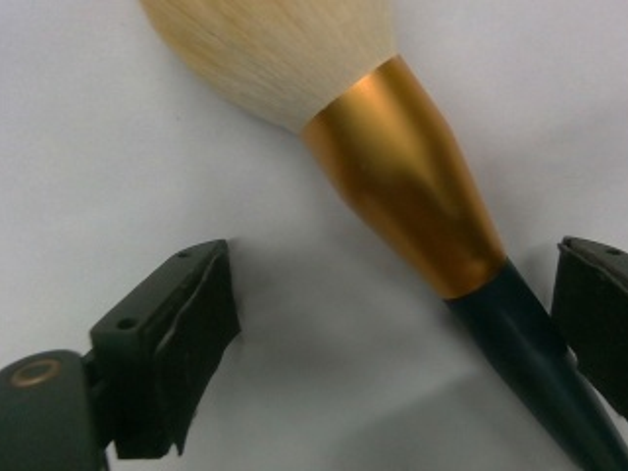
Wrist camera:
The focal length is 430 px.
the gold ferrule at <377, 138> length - 44 millimeters
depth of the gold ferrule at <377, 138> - 73 millimeters
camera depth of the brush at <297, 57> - 68 millimeters
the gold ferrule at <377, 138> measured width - 21 millimeters
